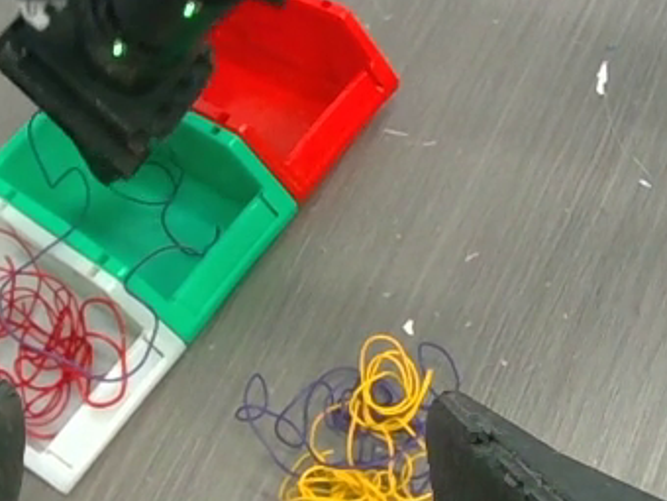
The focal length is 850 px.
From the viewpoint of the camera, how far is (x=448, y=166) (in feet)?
2.016

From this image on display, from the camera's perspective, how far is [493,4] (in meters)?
0.679

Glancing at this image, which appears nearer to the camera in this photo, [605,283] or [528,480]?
[528,480]

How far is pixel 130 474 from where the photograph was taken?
0.530 m

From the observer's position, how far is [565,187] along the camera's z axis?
0.597 metres

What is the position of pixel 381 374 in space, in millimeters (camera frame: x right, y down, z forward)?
(29, 78, 538)

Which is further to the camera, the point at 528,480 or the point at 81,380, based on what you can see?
the point at 81,380

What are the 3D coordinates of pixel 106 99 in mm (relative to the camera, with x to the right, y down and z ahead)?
(-117, -78, 431)

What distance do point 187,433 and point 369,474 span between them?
0.121 meters

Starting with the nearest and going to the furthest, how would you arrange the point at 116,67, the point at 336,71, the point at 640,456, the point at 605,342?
the point at 116,67, the point at 640,456, the point at 605,342, the point at 336,71

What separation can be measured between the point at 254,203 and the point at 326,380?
0.412ft

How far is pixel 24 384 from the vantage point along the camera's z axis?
0.552 m

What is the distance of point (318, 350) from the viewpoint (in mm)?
558

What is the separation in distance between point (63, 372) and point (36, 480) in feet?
0.242

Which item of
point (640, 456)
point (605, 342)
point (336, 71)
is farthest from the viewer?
point (336, 71)

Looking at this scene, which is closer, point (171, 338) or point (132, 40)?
point (132, 40)

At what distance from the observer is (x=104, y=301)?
0.537 meters

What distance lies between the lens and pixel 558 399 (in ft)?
1.733

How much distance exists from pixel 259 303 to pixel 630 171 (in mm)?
264

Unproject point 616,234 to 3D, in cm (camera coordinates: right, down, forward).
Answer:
(18.2, -0.9, 57.7)

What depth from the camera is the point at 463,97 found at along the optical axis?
0.641m

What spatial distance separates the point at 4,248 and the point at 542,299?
362 millimetres

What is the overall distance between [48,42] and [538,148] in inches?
13.65
